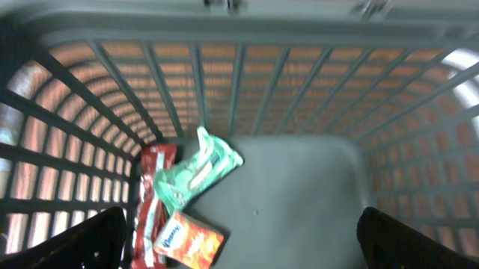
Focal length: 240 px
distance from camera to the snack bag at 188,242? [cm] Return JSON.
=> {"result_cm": 30.4}
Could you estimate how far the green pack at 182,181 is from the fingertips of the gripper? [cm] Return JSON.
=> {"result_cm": 23.9}
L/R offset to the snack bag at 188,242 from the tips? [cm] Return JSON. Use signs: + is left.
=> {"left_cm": 6.5}
